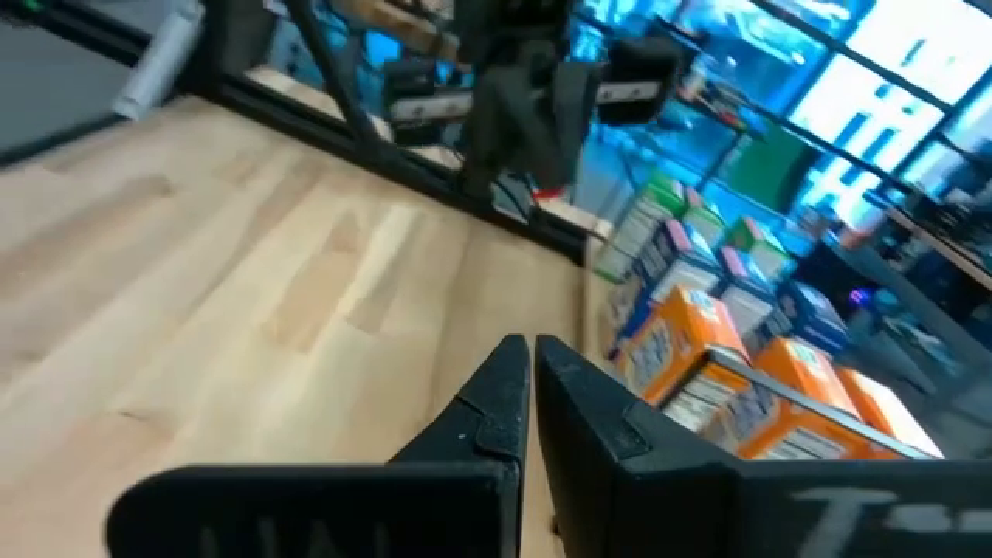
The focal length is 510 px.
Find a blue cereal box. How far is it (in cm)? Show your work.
Location: (746, 292)
Opposite edges: (716, 252), (762, 320)
Size in the image = sqrt((762 - 716)^2 + (320 - 252)^2) = 82 px
Real size ≈ 7.1 cm
Depth = focal length * real size / size in the image = 510 * 7.1 / 82 = 44.2 cm
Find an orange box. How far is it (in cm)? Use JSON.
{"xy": [887, 416], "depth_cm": 32.2}
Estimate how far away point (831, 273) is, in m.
3.063
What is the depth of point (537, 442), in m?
0.405
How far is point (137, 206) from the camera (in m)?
0.425
